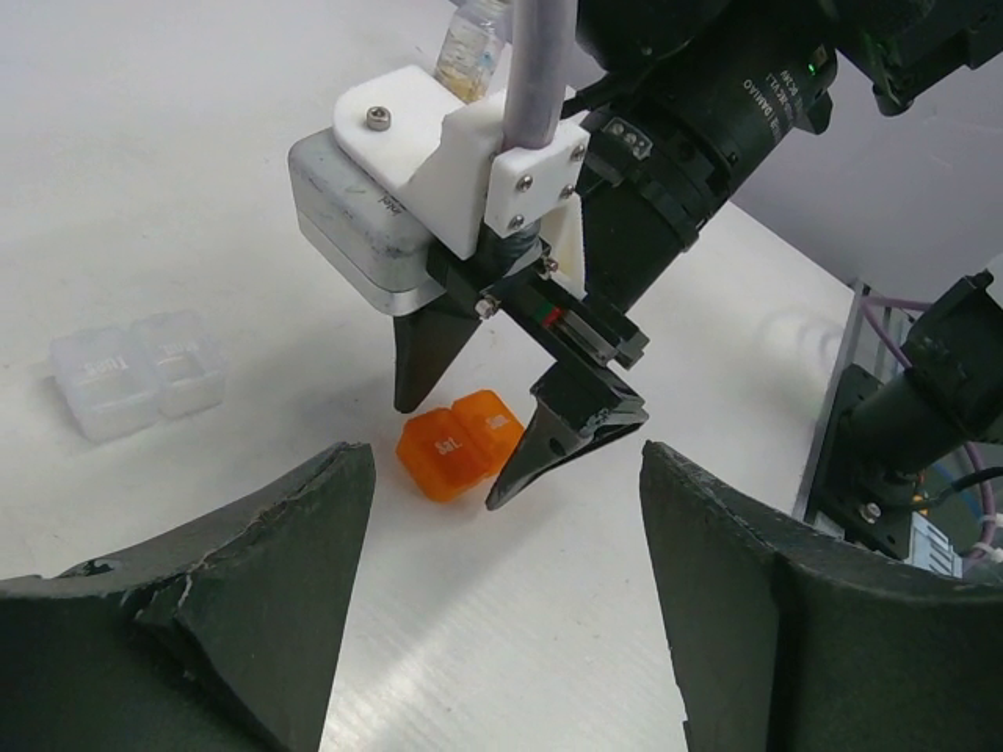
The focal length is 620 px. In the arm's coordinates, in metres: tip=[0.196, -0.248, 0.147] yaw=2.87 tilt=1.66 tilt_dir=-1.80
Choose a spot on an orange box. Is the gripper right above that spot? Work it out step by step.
Orange box: at (481, 414)
Where the gripper would land: (375, 651)
Error right in the picture ~ 0.029 m
Error up in the picture ~ 0.110 m
Picture right, in the arm's axes = (cos(yaw), sin(yaw)) = (cos(2.87), sin(2.87)) = (-0.963, 0.268)
Picture up, in the arm's axes = (-sin(yaw), cos(yaw)) = (-0.268, -0.963)
Move = error right * picture right + error up * picture up = 0.029 * (-0.963, 0.268) + 0.110 * (-0.268, -0.963) = (-0.057, -0.098) m
New position = tip + move = (0.196, -0.248) + (-0.057, -0.098) = (0.139, -0.346) m
Length of the move = sqrt((-0.057)**2 + (-0.098)**2) = 0.113 m
Lined up (within 0.02 m)? 0.113 >= 0.02, so no
